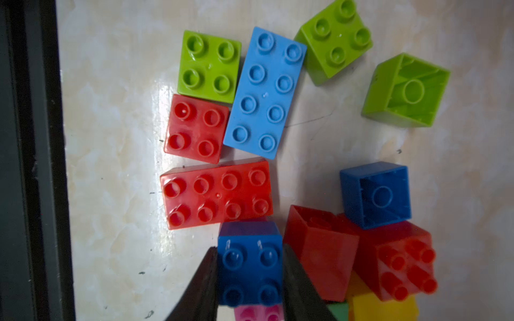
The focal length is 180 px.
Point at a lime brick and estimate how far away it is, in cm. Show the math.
Position in the image: (211, 55)
Endpoints: (180, 62), (238, 71)
Apparent size = √((238 - 180)² + (71 - 62)²) = 59 px
Actual size ≈ 3.1 cm
Distance = focal length × actual size / apparent size = 180 × 3.1 / 59 = 9.5 cm
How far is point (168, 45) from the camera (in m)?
0.114
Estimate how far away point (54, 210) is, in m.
0.119
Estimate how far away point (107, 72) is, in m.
0.114
